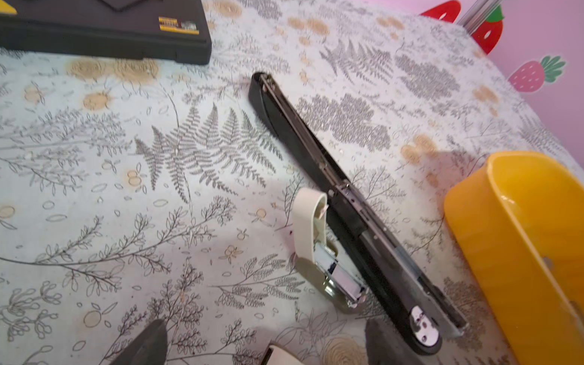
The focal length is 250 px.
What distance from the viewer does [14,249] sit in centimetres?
14.2

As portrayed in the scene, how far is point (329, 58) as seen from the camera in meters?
0.384

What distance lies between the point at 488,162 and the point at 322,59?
23.7 cm

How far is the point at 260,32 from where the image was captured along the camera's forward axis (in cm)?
35.2

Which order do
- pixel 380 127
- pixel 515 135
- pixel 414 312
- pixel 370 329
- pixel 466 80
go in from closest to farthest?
pixel 370 329
pixel 414 312
pixel 380 127
pixel 515 135
pixel 466 80

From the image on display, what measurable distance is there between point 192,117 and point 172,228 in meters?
0.109

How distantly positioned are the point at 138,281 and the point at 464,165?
1.368ft

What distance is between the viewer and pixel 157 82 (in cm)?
24.5

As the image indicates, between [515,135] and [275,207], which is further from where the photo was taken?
[515,135]

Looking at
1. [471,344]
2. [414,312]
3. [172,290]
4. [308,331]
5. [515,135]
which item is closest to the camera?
[172,290]

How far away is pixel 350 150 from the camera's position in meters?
0.304

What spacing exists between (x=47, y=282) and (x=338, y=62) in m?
0.401

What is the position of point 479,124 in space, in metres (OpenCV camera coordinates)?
(0.312, -0.090, 0.457)

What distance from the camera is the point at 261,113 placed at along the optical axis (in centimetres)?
26.9

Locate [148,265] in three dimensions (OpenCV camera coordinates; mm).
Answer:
(-102, 55, 168)

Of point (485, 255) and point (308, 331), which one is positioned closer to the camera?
point (308, 331)

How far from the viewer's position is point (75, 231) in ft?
0.525

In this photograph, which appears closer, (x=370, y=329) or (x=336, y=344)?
(x=370, y=329)

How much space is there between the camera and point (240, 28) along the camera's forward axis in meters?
0.338

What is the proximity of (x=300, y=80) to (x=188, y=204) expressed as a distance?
0.709 feet

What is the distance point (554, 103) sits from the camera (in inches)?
23.47

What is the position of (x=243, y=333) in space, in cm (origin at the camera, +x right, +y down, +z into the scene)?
(-3.5, 9.9, 17.2)

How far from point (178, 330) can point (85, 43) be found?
250mm
